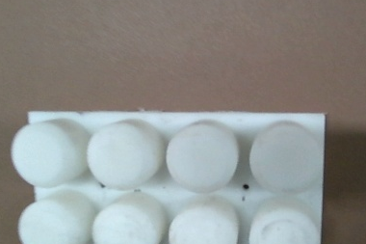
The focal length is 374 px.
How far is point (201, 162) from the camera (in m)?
0.122
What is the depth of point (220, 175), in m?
0.123
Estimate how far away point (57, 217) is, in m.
0.132
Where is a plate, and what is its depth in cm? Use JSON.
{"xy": [172, 157], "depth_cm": 12.4}
